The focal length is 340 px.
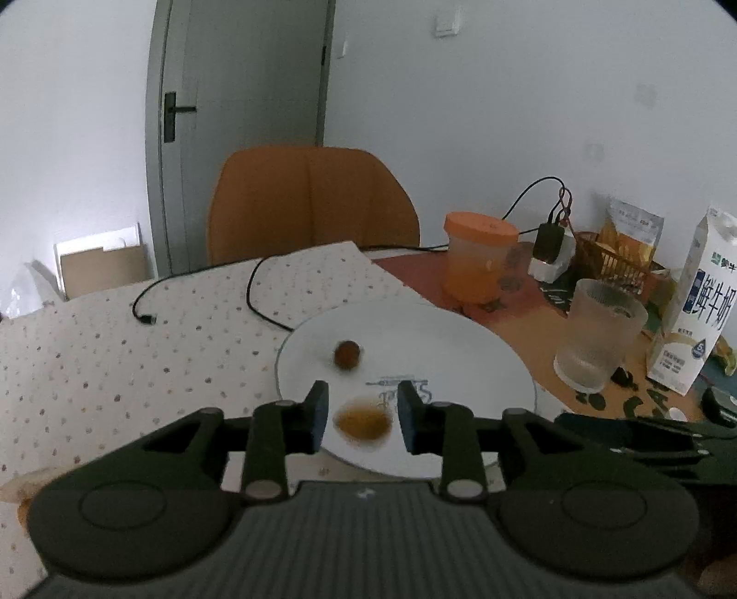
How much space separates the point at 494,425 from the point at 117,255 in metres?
1.64

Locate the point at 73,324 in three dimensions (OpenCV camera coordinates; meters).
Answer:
(-0.362, 0.019, 0.308)

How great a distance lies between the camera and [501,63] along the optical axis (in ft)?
2.31

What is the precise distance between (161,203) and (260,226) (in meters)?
1.04

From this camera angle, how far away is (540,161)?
2.374ft

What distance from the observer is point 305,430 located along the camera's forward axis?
0.10 metres

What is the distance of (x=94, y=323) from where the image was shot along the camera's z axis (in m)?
0.32

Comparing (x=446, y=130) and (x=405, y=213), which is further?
(x=446, y=130)

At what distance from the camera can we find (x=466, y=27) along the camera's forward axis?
74.0 cm

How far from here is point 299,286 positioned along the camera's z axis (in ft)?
1.42

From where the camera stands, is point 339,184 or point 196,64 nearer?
point 339,184

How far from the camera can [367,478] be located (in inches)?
8.23

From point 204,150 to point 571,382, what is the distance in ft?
5.22

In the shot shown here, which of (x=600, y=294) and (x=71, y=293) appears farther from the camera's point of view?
(x=71, y=293)

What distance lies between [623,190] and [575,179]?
0.13 metres

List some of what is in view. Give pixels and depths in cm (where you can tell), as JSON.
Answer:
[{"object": "closed grey door", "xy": [240, 91], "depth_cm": 126.3}, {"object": "round white plate", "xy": [461, 349], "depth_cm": 31.6}, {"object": "blurred orange-brown fruit", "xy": [362, 419]}, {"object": "rounded orange chair", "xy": [313, 202], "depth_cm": 72.8}]

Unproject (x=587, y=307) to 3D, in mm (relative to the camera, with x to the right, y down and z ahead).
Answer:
(206, -1, 271)

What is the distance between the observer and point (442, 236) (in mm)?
1094
